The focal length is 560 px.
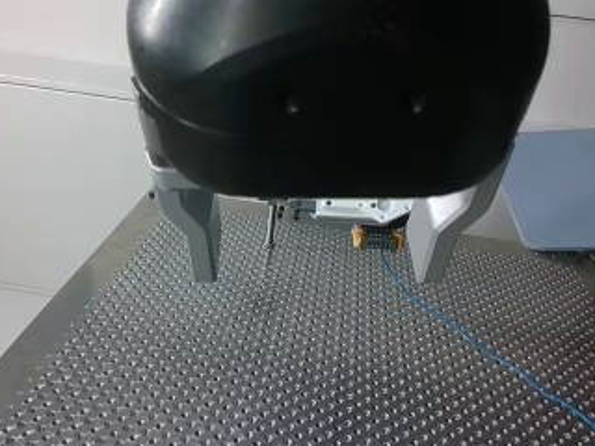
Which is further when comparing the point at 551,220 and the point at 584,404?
the point at 551,220

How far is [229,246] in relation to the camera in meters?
0.910

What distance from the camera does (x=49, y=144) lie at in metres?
1.643

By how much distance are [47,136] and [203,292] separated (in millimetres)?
1096

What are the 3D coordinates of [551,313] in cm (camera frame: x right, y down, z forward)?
(37.4, 13.4, 84.9)

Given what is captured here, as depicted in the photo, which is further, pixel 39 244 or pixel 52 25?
pixel 39 244

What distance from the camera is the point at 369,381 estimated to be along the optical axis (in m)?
0.662

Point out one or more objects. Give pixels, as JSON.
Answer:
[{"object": "cable", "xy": [497, 359]}]

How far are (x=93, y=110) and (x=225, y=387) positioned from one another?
46.71 inches

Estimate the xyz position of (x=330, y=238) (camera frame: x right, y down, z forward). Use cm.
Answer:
(5.6, 2.7, 97.5)

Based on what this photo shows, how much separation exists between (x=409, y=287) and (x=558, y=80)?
92.6cm

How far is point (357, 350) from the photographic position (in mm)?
714

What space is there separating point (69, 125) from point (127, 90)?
20.8cm

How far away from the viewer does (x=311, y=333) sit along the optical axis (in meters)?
0.731

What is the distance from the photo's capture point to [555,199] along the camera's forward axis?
1144 millimetres

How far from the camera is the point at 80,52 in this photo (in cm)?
163.2

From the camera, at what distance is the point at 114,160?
5.398 ft

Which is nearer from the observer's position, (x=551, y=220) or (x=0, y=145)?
(x=551, y=220)
